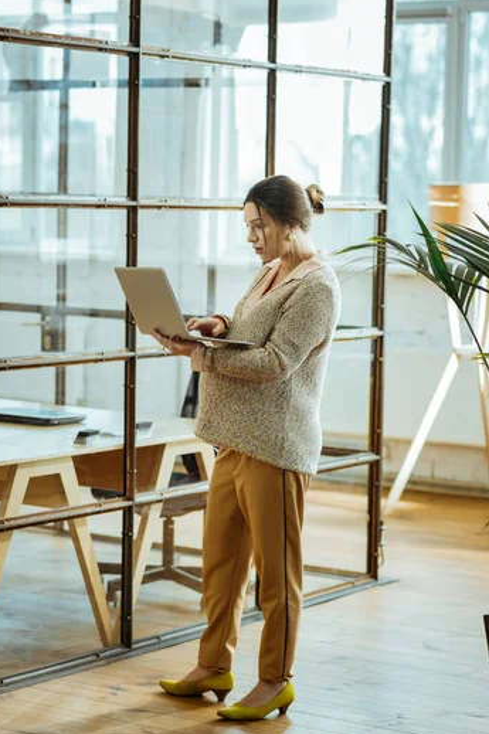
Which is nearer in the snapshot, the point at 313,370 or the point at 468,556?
the point at 313,370

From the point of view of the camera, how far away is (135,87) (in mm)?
5439

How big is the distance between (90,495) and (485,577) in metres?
2.16

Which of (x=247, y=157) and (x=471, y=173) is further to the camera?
(x=471, y=173)

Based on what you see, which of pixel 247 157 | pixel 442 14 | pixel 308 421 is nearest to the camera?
pixel 308 421

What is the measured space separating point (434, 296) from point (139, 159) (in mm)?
4240

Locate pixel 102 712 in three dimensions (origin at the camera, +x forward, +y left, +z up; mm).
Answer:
(4945, 365, -888)

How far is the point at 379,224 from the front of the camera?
6.69 meters

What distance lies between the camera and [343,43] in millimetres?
6445

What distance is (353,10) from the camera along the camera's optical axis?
6.49 meters

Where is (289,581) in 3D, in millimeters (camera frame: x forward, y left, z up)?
(4886, -115, -546)

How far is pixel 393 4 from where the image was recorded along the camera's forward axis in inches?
263

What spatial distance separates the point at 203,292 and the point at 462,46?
392 centimetres

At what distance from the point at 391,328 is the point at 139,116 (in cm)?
434

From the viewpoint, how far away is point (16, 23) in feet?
16.4

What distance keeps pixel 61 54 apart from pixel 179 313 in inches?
41.0

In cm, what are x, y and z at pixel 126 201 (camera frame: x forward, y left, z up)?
(543, 33, 47)

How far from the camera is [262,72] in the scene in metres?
6.05

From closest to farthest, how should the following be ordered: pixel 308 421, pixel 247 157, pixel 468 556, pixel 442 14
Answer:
pixel 308 421
pixel 247 157
pixel 468 556
pixel 442 14

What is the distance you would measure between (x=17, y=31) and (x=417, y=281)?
15.7 ft

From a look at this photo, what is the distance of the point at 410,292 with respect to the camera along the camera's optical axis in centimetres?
957

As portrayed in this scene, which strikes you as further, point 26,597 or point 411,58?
point 411,58

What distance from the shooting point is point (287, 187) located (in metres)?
4.86
